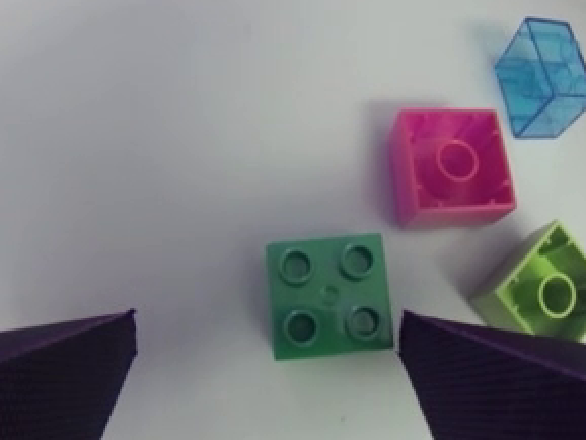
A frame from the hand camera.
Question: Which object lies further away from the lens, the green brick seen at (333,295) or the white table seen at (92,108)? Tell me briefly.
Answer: The white table sits farther back.

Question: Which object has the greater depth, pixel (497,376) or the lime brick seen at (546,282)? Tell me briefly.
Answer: The more distant is the lime brick seen at (546,282).

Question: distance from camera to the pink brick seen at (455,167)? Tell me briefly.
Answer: Maybe 0.13 meters.

